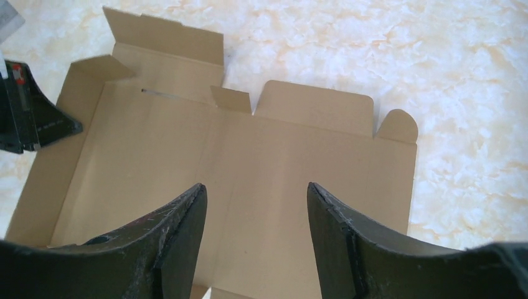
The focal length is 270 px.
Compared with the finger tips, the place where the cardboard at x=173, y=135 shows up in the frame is higher.
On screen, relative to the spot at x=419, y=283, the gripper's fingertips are higher.
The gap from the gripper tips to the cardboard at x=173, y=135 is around 0.301 metres.
